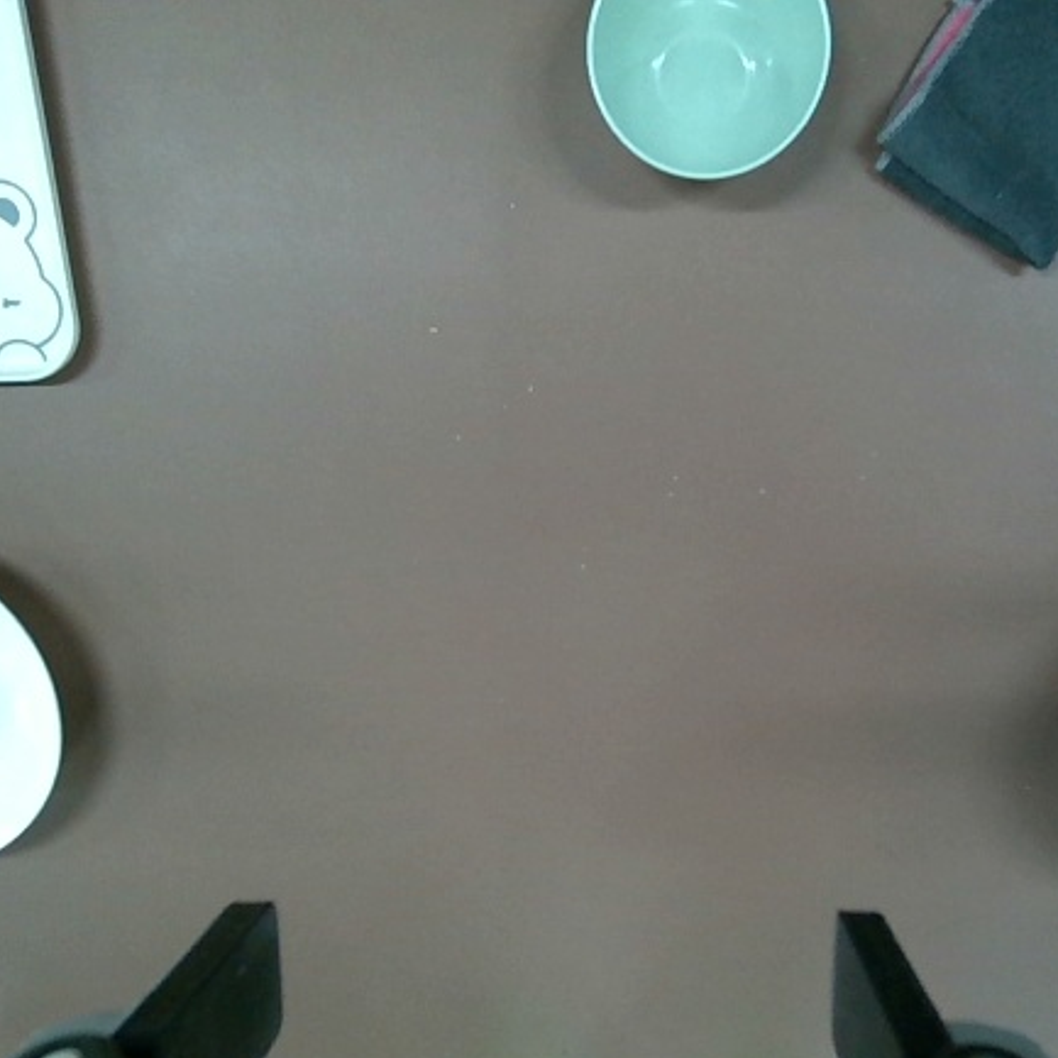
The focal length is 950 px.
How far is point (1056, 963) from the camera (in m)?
0.65
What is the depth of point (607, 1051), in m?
0.67
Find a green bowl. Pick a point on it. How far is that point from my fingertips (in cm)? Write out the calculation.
Where the fingertips would meet: at (564, 932), depth ≈ 16.4 cm
Green bowl: at (709, 84), depth ≈ 51.3 cm
Ahead = object depth - fingertip depth = 51.3 - 16.4 = 34.9 cm
Right of the fingertips ≈ 5.6 cm
Down from the fingertips ≈ -33.5 cm
Total distance = √(ahead² + right² + down²) = √(34.9² + 5.6² + (-33.5)²) = 48.7 cm
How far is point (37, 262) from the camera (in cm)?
54.5
